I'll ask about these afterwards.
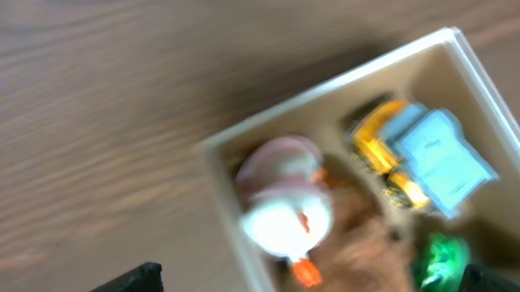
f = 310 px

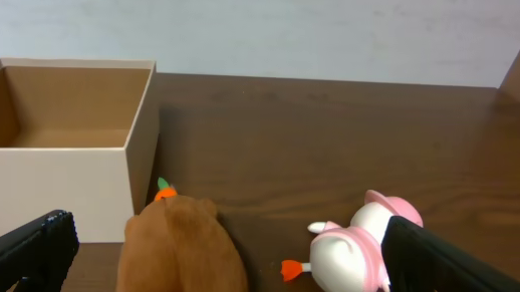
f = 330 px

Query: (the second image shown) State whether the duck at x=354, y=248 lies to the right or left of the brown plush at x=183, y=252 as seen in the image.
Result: Right.
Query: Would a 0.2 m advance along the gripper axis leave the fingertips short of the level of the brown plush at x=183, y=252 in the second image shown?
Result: No.
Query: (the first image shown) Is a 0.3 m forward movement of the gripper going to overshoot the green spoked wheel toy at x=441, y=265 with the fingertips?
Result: Yes.
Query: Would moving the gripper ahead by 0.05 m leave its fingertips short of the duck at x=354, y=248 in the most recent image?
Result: Yes.
